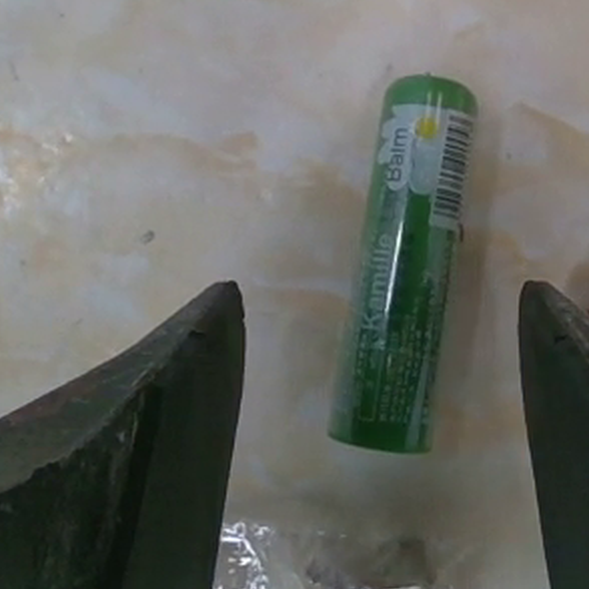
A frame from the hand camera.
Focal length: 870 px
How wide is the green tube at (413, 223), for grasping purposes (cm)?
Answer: 1.6 centimeters
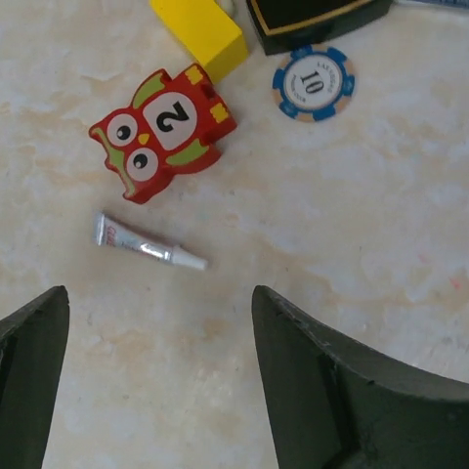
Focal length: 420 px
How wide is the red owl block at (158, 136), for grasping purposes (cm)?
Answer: 6.9 centimeters
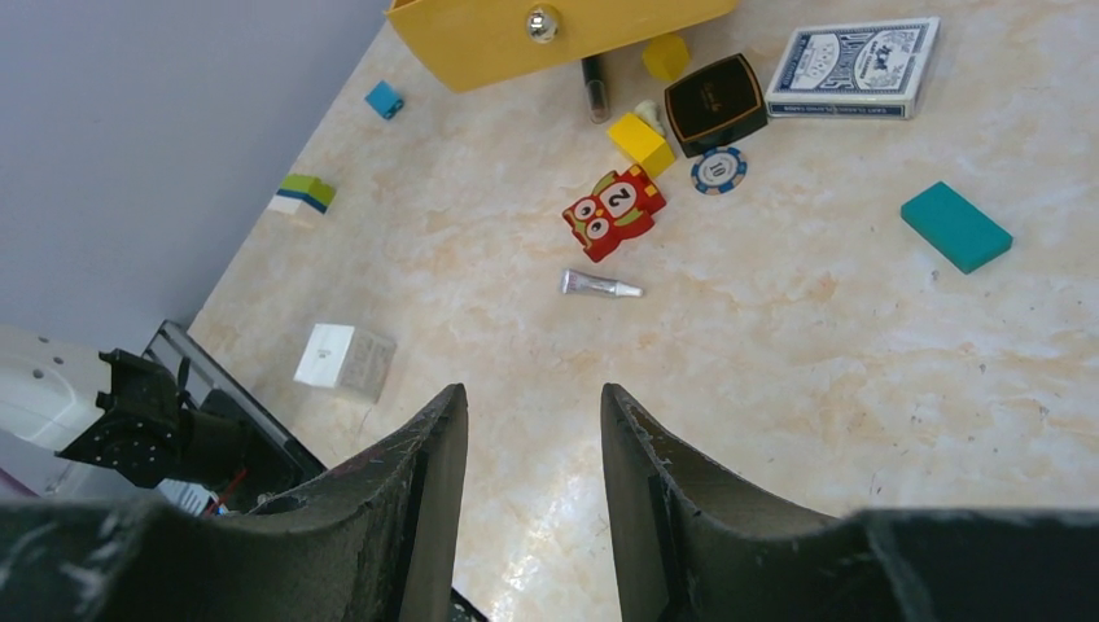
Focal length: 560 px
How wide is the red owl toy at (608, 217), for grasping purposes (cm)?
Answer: 6.8 centimeters
